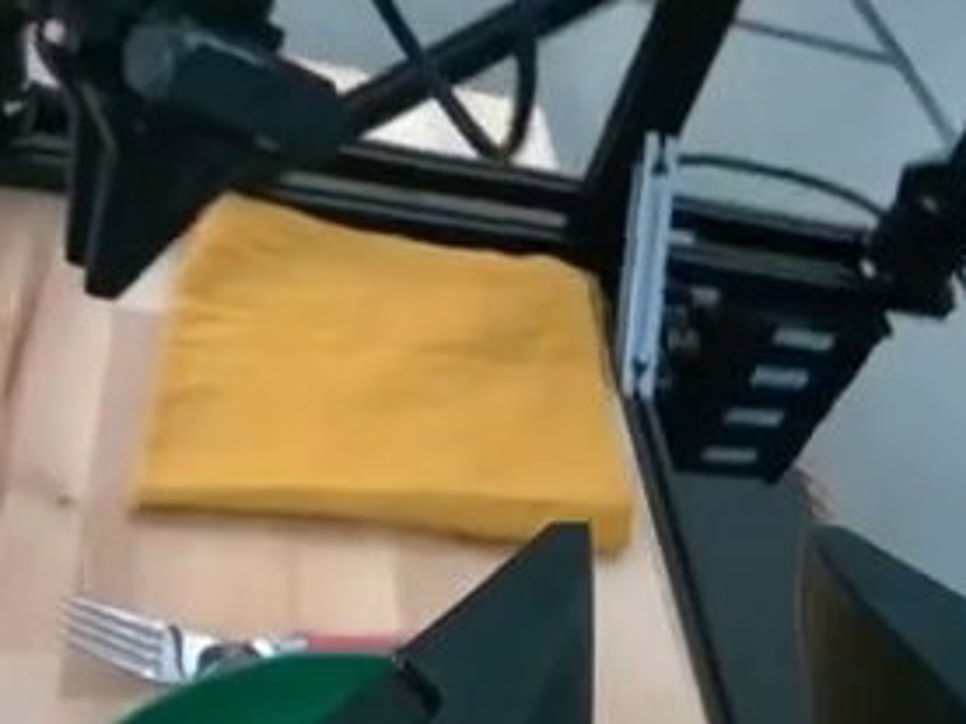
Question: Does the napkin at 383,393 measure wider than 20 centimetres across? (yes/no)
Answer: Yes

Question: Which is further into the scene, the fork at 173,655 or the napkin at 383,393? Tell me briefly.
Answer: the napkin

